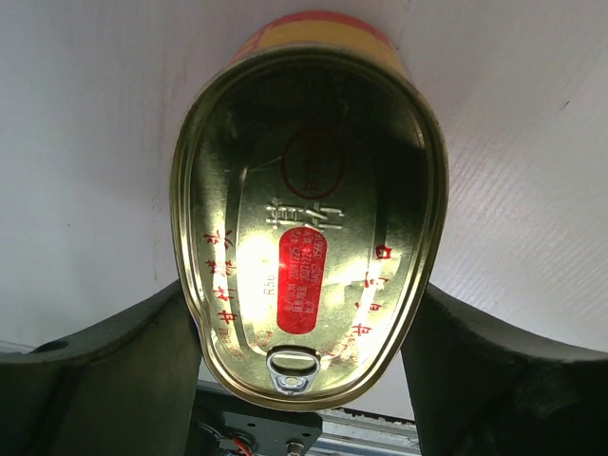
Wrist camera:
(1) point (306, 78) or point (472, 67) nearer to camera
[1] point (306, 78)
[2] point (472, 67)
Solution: 1
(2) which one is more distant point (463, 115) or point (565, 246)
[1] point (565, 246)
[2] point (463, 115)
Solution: 1
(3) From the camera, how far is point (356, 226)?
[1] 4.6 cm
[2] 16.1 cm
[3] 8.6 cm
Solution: 3
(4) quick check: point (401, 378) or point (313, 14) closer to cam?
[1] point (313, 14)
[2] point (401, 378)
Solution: 1
